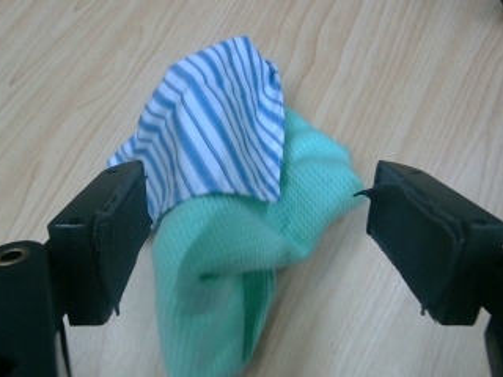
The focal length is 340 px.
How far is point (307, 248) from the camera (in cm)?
17.0
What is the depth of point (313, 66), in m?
0.219
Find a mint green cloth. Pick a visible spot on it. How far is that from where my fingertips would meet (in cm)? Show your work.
Where the fingertips would meet: at (263, 211), depth ~ 11.4 cm
Mint green cloth: at (214, 286), depth ~ 14.4 cm
Forward = object depth - fingertip depth = 14.4 - 11.4 = 3.0 cm
Right of the fingertips ~ -1.8 cm
Down from the fingertips ~ 3.4 cm
Straight-line distance = sqrt(forward**2 + right**2 + down**2) = sqrt(3.0**2 + (-1.8)**2 + 3.4**2) = 4.9 cm
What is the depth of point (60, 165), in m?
0.214
